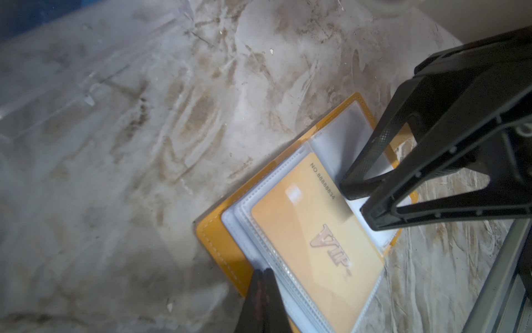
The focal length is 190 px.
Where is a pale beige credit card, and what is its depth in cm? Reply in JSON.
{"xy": [303, 215], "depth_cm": 11.0}
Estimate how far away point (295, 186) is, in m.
0.111
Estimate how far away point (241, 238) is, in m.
0.097
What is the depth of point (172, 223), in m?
0.090
